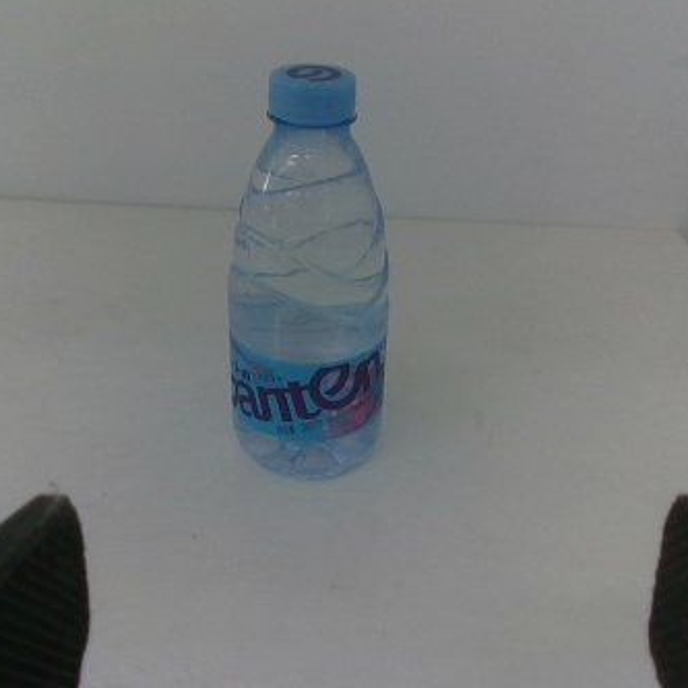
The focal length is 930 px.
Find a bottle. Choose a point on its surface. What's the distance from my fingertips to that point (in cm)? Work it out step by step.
Where the fingertips would meet: at (374, 563), depth ≈ 11.9 cm
Bottle: at (306, 296), depth ≈ 34.7 cm
Ahead = object depth - fingertip depth = 34.7 - 11.9 = 22.8 cm
Right of the fingertips ≈ -1.2 cm
Down from the fingertips ≈ -3.8 cm
Straight-line distance = sqrt(ahead^2 + right^2 + down^2) = sqrt(22.8^2 + (-1.2)^2 + (-3.8)^2) = 23.1 cm
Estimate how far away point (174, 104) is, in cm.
61.5
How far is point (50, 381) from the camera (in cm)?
44.8
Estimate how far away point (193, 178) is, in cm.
64.3
